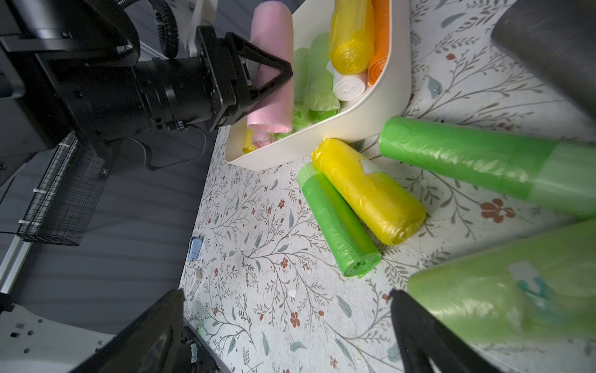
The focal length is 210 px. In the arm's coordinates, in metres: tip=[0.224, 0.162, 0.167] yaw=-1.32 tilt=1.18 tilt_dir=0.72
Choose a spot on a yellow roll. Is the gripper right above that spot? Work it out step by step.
Yellow roll: pixel (388, 209)
Where the gripper would land: (421, 306)
Gap right in the image ≈ 0.008 m, ignoring height (the point only appears left of the landing spot because of the viewpoint)
Gap up in the image ≈ 0.072 m
Image right, in the arm's axes = (cos(yaw), sin(yaw)) = (cos(-1.32), sin(-1.32)) = (0.248, -0.969)
Image up, in the arm's axes = (-sin(yaw), cos(yaw)) = (0.969, 0.248)
Move = gap right × image right + gap up × image up = 0.008 × (0.248, -0.969) + 0.072 × (0.969, 0.248) = (0.072, 0.010) m
Goal = tip + move = (0.224, 0.162) + (0.072, 0.010) = (0.296, 0.172) m
Distance to move = √(0.072² + 0.010²) = 0.073 m
Lined up (within 0.02 m)? 0.073 ≥ 0.02, so no
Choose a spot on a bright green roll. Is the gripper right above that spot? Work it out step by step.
Bright green roll: pixel (357, 254)
Where the gripper would land: (421, 306)
Gap right in the image ≈ -0.033 m
Gap up in the image ≈ 0.041 m
Image right, in the arm's axes = (cos(yaw), sin(yaw)) = (cos(-1.32), sin(-1.32)) = (0.248, -0.969)
Image up, in the arm's axes = (-sin(yaw), cos(yaw)) = (0.969, 0.248)
Move = gap right × image right + gap up × image up = -0.033 × (0.248, -0.969) + 0.041 × (0.969, 0.248) = (0.032, 0.042) m
Goal = tip + move = (0.224, 0.162) + (0.032, 0.042) = (0.256, 0.204) m
Distance to move = √(0.032² + 0.042²) = 0.053 m
Lined up (within 0.02 m)? 0.053 ≥ 0.02, so no
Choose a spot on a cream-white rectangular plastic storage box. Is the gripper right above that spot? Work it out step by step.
Cream-white rectangular plastic storage box: pixel (358, 122)
Where the gripper would land: (421, 306)
Gap right in the image ≈ 0.002 m
Gap up in the image ≈ 0.168 m
Image right, in the arm's axes = (cos(yaw), sin(yaw)) = (cos(-1.32), sin(-1.32)) = (0.248, -0.969)
Image up, in the arm's axes = (-sin(yaw), cos(yaw)) = (0.969, 0.248)
Move = gap right × image right + gap up × image up = 0.002 × (0.248, -0.969) + 0.168 × (0.969, 0.248) = (0.163, 0.040) m
Goal = tip + move = (0.224, 0.162) + (0.163, 0.040) = (0.387, 0.202) m
Distance to move = √(0.163² + 0.040²) = 0.168 m
Lined up (within 0.02 m)? 0.168 ≥ 0.02, so no
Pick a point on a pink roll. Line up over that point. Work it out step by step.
Pink roll: pixel (272, 29)
Where the gripper would land: (421, 306)
Gap right in the image ≈ -0.030 m
Gap up in the image ≈ 0.257 m
Image right, in the arm's axes = (cos(yaw), sin(yaw)) = (cos(-1.32), sin(-1.32)) = (0.248, -0.969)
Image up, in the arm's axes = (-sin(yaw), cos(yaw)) = (0.969, 0.248)
Move = gap right × image right + gap up × image up = -0.030 × (0.248, -0.969) + 0.257 × (0.969, 0.248) = (0.242, 0.093) m
Goal = tip + move = (0.224, 0.162) + (0.242, 0.093) = (0.466, 0.255) m
Distance to move = √(0.242² + 0.093²) = 0.259 m
Lined up already (within 0.02 m)? 0.259 ≥ 0.02, so no
